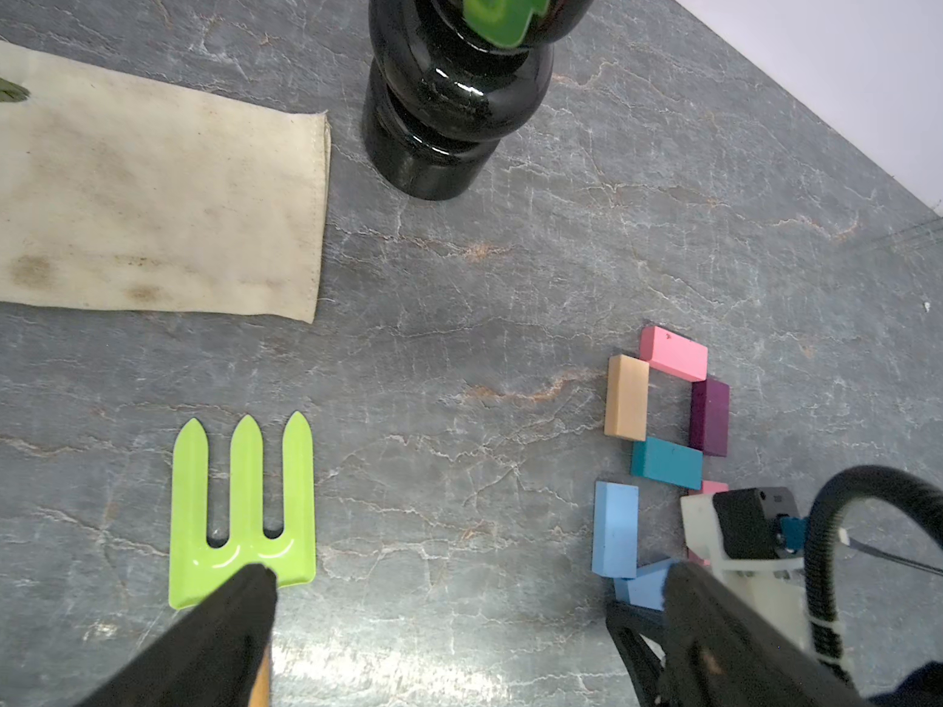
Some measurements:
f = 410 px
Input: I need the offset from my fingertips to the black vase along my own left/right, up/down and forward/back axes. Use cm.
Output: Left 0.3 cm; up 10.1 cm; forward 18.1 cm
Input: Estimate how far the teal block near column 667, row 463 sits to the left or right of the gripper tips. Use cm.
Output: Right 16.4 cm
Input: does the green garden fork fall within 30 cm of gripper tips
Output: Yes
Input: how far is the pink block near column 675, row 353 away from the gripper tips
Use cm.
Output: 31.0 cm
Input: In 3D, how far are the fingertips from the dark purple block near column 710, row 417? Use cm.
Output: 32.8 cm
Input: Lining up with the cream glove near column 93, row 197 — what's the left/right and up/down move for the gripper? Use cm.
Output: Left 19.3 cm; up 6.0 cm
